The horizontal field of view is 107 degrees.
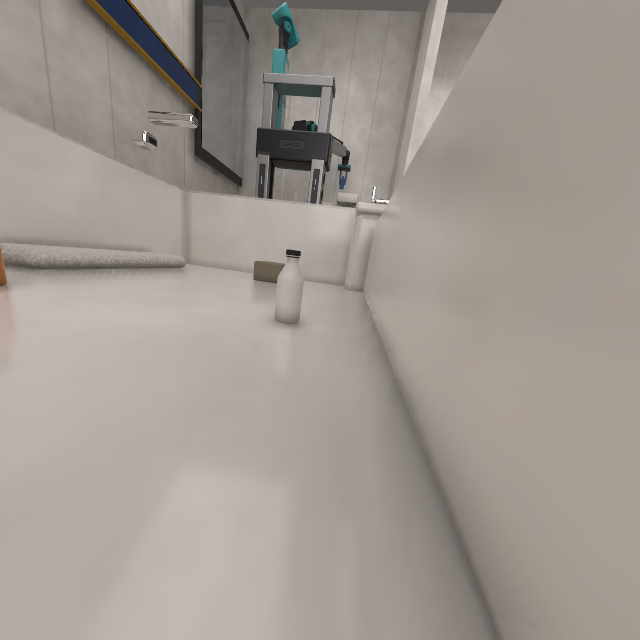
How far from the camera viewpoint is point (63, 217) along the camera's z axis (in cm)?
84.7

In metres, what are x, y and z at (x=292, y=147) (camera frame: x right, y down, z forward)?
(-0.170, -1.066, 1.461)

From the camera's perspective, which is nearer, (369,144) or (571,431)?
(571,431)

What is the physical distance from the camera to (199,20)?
1.781m

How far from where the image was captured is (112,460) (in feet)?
0.448

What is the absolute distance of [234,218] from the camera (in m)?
1.402

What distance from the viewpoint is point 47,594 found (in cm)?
8.4

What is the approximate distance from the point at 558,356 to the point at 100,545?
193 mm

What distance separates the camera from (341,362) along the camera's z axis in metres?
0.315

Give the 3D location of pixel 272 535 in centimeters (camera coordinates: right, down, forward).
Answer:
(-2.2, 10.1, 11.1)

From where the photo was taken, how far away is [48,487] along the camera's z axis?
0.118 meters

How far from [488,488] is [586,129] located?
145 mm

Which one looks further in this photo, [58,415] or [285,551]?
[58,415]

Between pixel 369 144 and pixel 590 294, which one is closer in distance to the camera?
pixel 590 294

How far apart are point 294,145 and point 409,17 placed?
86.35 inches

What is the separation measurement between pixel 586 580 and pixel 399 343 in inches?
9.64

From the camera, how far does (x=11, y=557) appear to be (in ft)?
0.302

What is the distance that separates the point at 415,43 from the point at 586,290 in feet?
11.622

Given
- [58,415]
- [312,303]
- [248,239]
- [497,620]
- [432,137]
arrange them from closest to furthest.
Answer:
[497,620]
[58,415]
[432,137]
[312,303]
[248,239]

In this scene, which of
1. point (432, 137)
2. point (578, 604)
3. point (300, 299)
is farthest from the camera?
point (300, 299)

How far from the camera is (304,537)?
4.39 inches

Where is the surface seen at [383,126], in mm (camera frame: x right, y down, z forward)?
(660, -2012, 2458)

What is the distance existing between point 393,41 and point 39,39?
2745 mm
